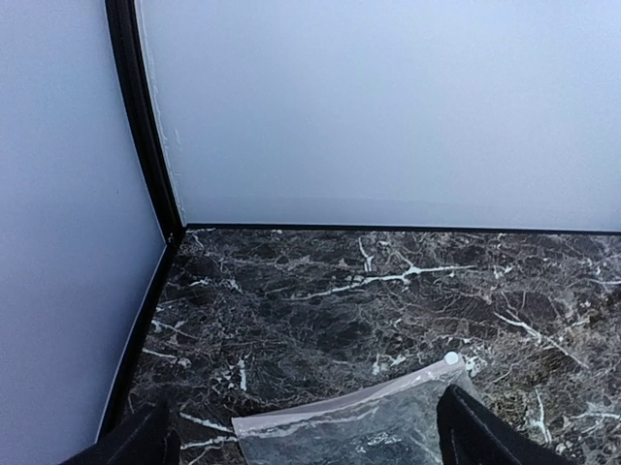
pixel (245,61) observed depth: 39.5 centimeters
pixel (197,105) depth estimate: 43.5 centimeters
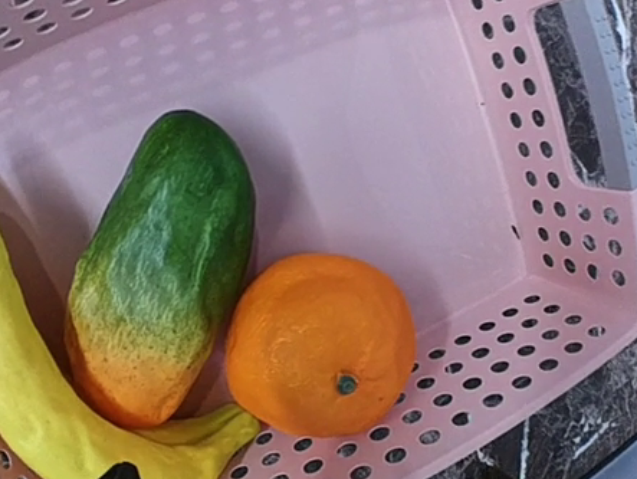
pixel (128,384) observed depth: 15.8 centimeters
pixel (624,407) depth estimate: 31.2 centimeters
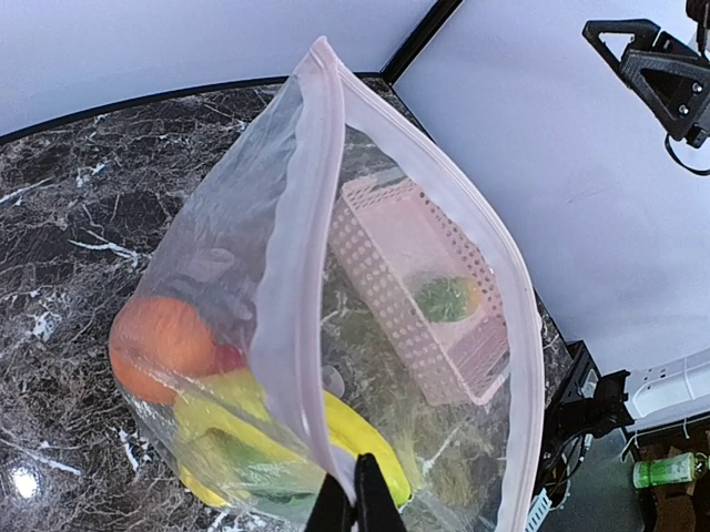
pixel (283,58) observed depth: 56.8 centimeters
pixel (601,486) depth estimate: 54.7 centimeters
